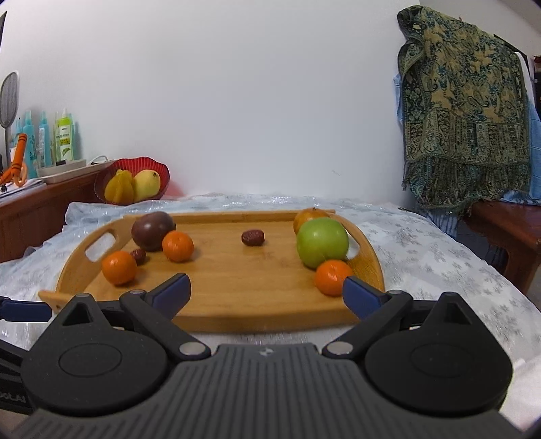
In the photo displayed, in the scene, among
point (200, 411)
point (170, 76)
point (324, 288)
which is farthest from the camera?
point (170, 76)

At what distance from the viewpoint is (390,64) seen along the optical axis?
0.610 m

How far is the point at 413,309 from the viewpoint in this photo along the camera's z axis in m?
0.079

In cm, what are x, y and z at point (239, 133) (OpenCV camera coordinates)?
(-8.9, -25.0, 70.4)

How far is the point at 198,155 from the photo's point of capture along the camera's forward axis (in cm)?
72.8

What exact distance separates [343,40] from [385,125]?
11.47 inches

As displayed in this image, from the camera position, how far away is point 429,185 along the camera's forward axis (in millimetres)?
557

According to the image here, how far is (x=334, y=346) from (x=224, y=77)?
29.85 inches

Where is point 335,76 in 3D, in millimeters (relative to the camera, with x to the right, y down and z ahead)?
(193, -420, 637)

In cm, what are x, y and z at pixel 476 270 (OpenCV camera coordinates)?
(31.1, 7.8, 28.1)

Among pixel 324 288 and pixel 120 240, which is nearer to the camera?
pixel 324 288

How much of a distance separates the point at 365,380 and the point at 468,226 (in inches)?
28.73

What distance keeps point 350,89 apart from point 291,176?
1.057 feet

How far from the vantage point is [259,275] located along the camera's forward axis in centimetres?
27.5

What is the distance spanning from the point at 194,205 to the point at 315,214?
327mm

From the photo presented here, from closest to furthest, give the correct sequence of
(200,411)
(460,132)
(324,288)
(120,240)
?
1. (200,411)
2. (324,288)
3. (120,240)
4. (460,132)

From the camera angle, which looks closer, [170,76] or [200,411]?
[200,411]

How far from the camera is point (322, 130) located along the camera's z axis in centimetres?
69.3

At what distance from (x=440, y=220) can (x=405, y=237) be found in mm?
325

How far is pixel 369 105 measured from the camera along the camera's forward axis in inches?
25.99

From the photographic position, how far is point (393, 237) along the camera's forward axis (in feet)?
1.270

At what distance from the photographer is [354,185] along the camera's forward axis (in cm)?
74.1
